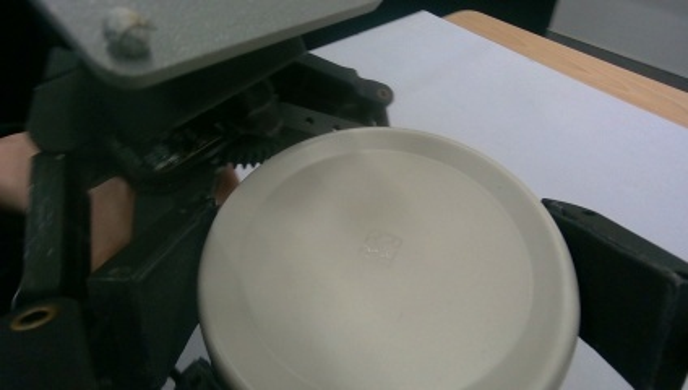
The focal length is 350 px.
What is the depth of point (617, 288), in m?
0.067
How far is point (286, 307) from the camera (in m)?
0.066
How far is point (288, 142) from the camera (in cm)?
11.4
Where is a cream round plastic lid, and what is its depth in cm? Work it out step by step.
Location: (388, 280)
Opposite edges: (203, 259), (568, 259)
Span in pixels = 568 − 203 = 365 px
Actual span ≈ 7.3 cm
Depth = focal length × actual span ÷ span in pixels = 350 × 7.3 ÷ 365 = 7.0 cm
